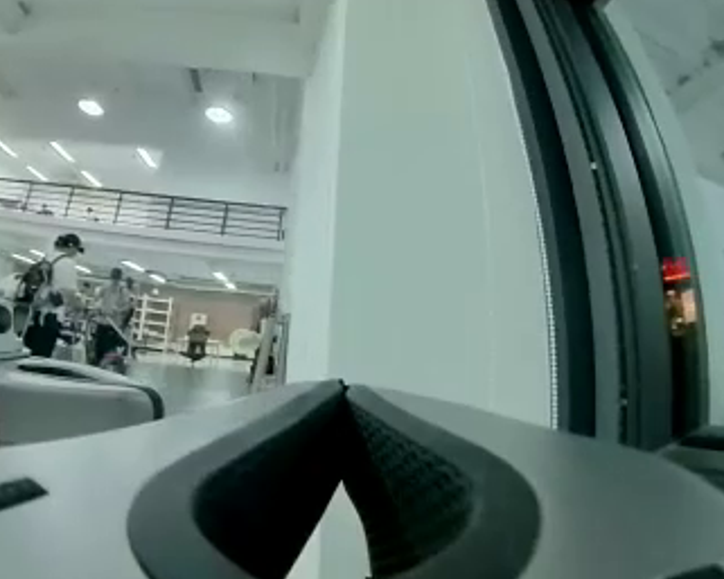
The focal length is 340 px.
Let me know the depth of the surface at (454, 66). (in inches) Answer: Around 14.8 inches.
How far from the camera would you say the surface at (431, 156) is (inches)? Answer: Around 13.8 inches.
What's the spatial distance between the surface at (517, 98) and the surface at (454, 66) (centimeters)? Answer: Around 9.4 centimeters.
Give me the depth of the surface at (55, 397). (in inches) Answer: Around 4.5 inches.
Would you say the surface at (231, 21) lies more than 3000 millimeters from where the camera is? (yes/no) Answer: No.
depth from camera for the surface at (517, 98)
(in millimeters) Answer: Around 378 millimeters.
